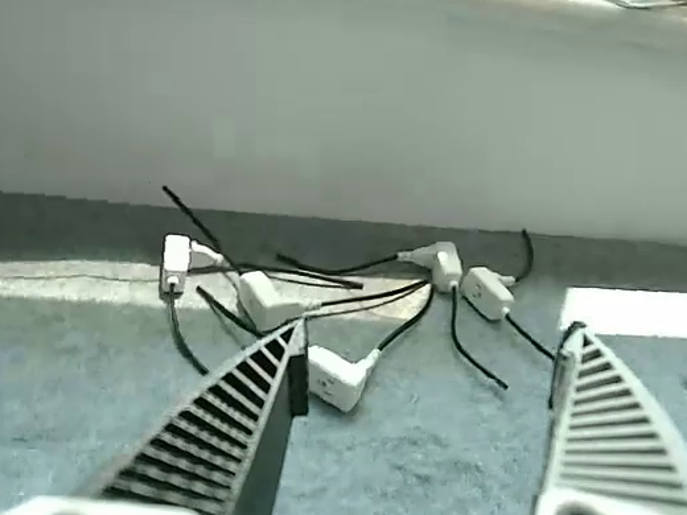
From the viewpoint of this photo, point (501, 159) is 0.60 m away.
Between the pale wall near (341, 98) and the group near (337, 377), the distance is 0.27 m.
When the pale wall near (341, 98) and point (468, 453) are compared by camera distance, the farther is the pale wall near (341, 98).
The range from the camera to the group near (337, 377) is 0.40 m.
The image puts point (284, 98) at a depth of 0.54 m.
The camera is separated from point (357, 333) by 0.47 m.
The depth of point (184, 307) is 0.46 m.
